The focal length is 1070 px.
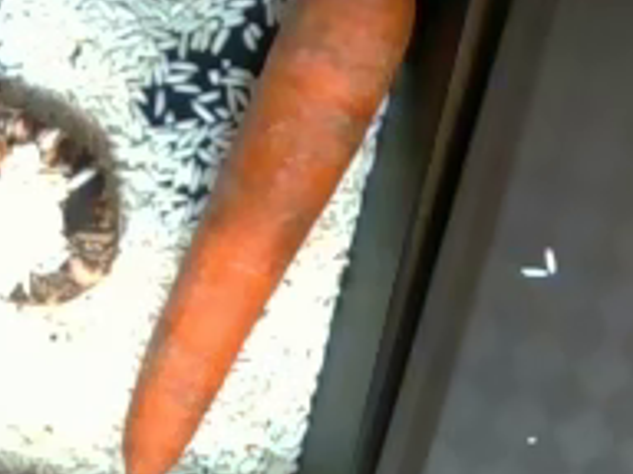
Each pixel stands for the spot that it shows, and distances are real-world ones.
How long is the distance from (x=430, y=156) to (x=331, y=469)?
3.13 inches

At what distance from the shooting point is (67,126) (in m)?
0.260

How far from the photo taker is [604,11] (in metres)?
0.270

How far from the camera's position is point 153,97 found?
0.261 m

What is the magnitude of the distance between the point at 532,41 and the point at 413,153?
0.136ft

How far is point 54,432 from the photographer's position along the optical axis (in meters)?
0.260

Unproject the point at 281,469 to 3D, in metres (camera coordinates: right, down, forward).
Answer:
(-0.009, 0.058, 0.264)

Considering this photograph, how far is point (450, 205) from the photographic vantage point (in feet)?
0.873

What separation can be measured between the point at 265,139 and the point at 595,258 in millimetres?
91

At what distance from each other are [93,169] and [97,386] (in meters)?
0.054

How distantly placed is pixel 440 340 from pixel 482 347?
0.038ft

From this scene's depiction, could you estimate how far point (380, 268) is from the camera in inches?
10.34

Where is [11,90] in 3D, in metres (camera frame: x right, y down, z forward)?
(-0.073, -0.035, 0.259)

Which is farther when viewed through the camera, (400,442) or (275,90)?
(400,442)

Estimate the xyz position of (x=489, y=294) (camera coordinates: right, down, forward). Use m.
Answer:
(0.043, 0.015, 0.269)

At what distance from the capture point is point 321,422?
0.863ft

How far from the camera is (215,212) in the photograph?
245mm

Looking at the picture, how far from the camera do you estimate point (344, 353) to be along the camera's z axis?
0.863 feet
